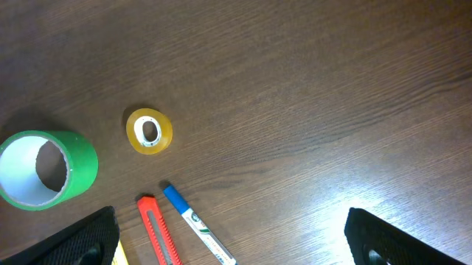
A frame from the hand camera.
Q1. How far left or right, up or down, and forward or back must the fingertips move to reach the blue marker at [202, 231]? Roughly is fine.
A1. It's 4 cm left, 17 cm down and 15 cm forward.

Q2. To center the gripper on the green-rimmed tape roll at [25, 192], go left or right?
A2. Left, as far as I can tell.

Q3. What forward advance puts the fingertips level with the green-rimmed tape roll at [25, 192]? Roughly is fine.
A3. Roughly 15 cm.

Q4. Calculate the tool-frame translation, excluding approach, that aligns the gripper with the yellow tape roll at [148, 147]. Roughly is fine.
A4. In the gripper's frame, pointing the fingers straight at the yellow tape roll at [148, 147] calls for a shift of 11 cm left and 7 cm down.

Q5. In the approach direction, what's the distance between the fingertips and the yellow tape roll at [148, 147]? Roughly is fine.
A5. Roughly 19 cm ahead of the tips.

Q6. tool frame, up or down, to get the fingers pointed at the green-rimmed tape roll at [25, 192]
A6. For pointing at the green-rimmed tape roll at [25, 192], the required vertical shift in the tool frame is down.

